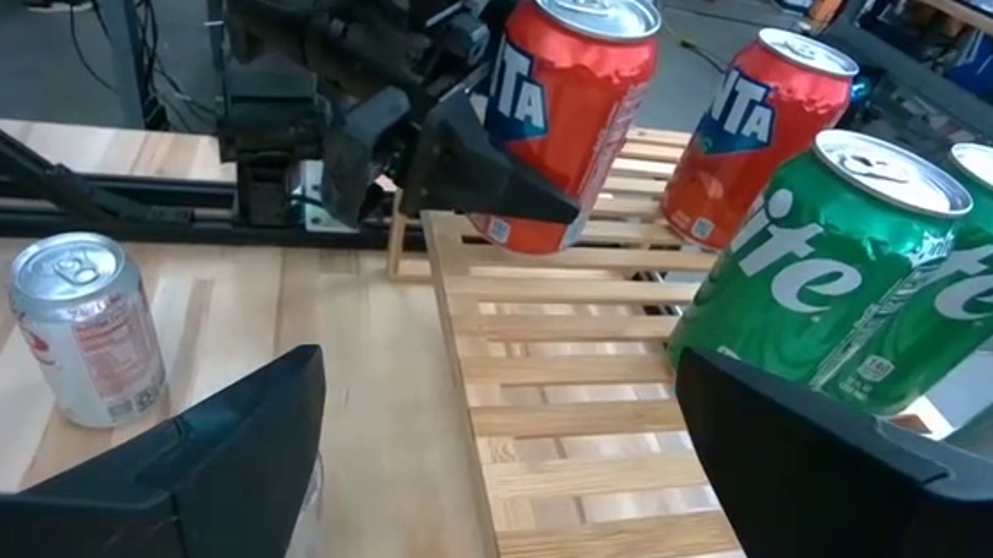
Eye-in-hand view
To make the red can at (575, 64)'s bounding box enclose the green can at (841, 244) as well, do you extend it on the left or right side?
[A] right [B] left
[A] right

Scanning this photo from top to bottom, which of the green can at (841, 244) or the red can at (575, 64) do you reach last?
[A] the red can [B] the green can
[B] the green can

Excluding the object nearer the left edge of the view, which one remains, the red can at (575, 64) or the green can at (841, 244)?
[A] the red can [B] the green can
[B] the green can

